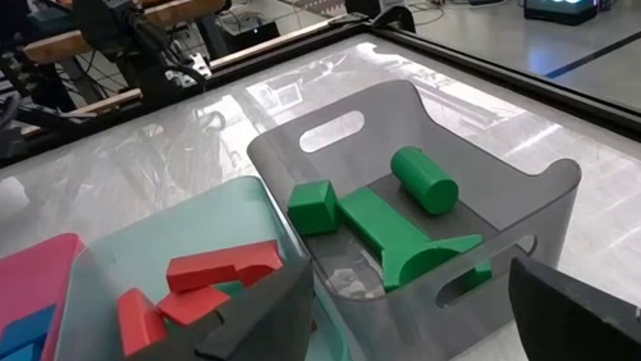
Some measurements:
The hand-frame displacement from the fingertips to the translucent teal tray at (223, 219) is 121 mm left, 61 mm down and 176 mm forward.
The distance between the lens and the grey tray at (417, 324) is 190 mm.
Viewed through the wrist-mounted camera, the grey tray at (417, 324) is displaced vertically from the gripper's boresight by 64 mm down.
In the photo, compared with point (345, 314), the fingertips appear higher.
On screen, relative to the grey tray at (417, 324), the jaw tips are higher.
